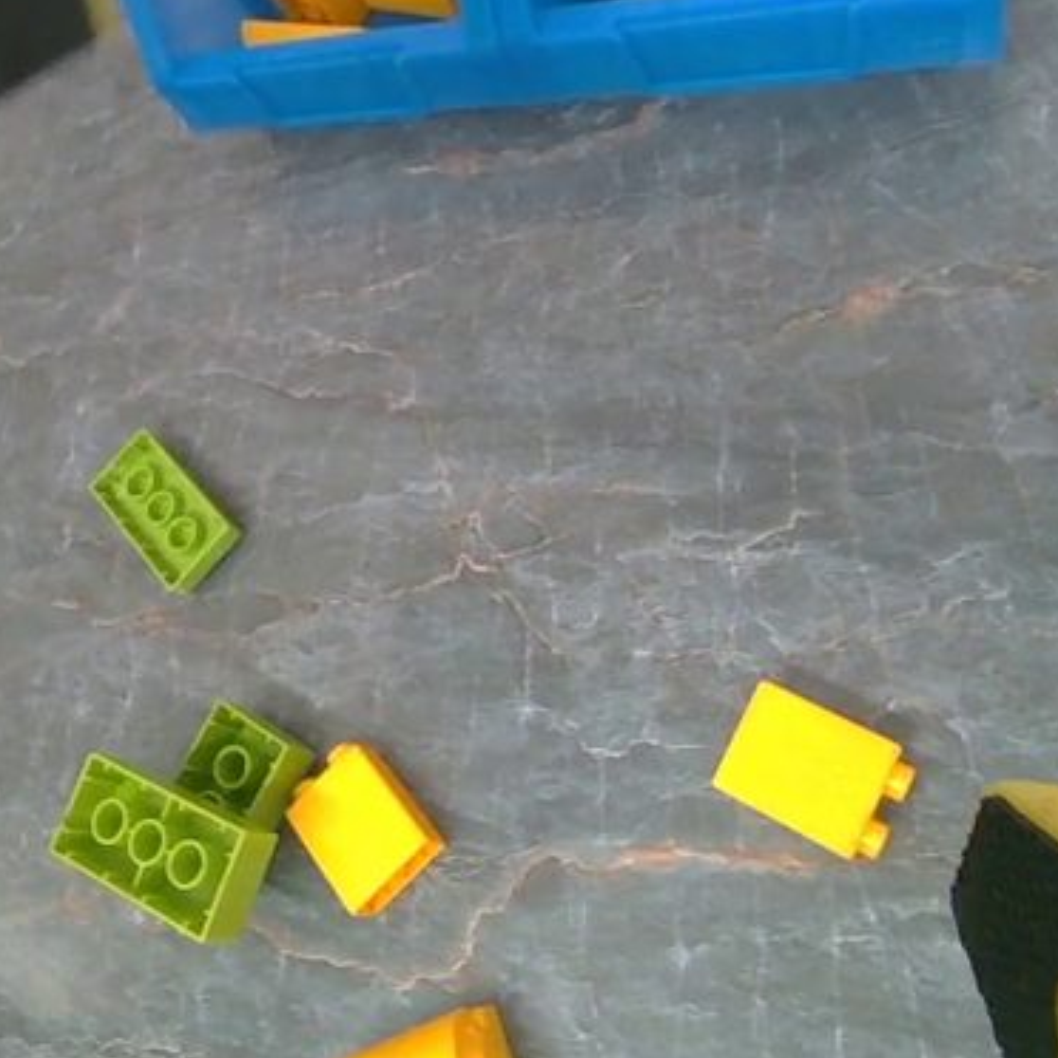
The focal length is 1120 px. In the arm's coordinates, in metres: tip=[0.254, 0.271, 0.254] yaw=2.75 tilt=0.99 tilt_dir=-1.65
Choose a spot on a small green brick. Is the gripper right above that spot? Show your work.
Small green brick: at (143, 487)
Going straight down, the gripper lands at: (803, 928)
Offset right in the image ≈ -0.217 m
Offset up in the image ≈ 0.157 m
Image right, in the arm's axes = (cos(yaw), sin(yaw)) = (cos(2.75), sin(2.75)) = (-0.924, 0.382)
Image up, in the arm's axes = (-sin(yaw), cos(yaw)) = (-0.382, -0.924)
Move = offset right · image right + offset up · image up = -0.217 · (-0.924, 0.382) + 0.157 · (-0.382, -0.924) = (0.141, -0.228) m
Goal = tip + move = (0.254, 0.271) + (0.141, -0.228) = (0.395, 0.043) m
Distance to move = √(0.141² + (-0.228)²) = 0.268 m
Lined up (within 0.02 m)? 0.268 ≥ 0.02, so no
